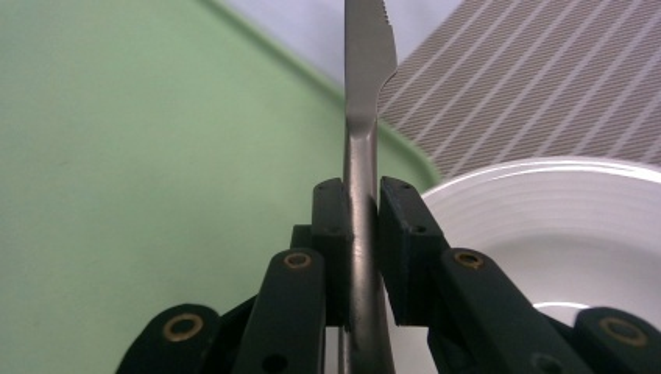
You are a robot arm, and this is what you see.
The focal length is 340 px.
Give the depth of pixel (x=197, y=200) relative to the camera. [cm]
Approximately 18.9 cm
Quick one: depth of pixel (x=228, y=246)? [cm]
Approximately 17.9 cm
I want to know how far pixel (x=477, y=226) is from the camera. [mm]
Approximately 137 mm
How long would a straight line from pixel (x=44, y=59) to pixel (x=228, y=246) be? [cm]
Approximately 19.9 cm
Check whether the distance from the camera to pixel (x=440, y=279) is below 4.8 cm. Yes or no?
No
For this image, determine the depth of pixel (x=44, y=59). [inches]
Approximately 9.3 in
